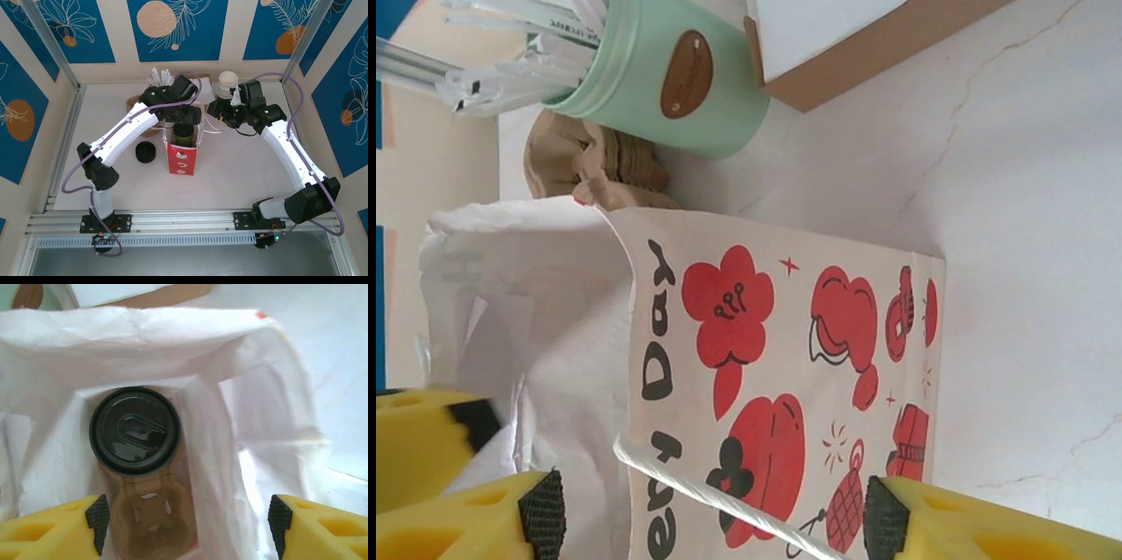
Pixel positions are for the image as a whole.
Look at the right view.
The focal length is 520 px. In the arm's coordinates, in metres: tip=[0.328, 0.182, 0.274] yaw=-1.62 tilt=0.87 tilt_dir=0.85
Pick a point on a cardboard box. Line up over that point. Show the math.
Cardboard box: at (867, 40)
Going straight down, the gripper lands at: (1031, 388)
Error right in the picture ≈ -0.074 m
Error up in the picture ≈ 0.208 m
Picture right, in the arm's axes = (cos(yaw), sin(yaw)) = (cos(-1.62), sin(-1.62)) = (-0.049, -0.999)
Picture up, in the arm's axes = (-sin(yaw), cos(yaw)) = (0.999, -0.049)
Move = error right × picture right + error up × picture up = -0.074 × (-0.049, -0.999) + 0.208 × (0.999, -0.049) = (0.211, 0.064) m
Goal = tip + move = (0.328, 0.182) + (0.211, 0.064) = (0.539, 0.246) m
Length of the move = √(0.211² + 0.064²) = 0.220 m
Lined up before the move (within 0.02 m)? 0.220 ≥ 0.02, so no
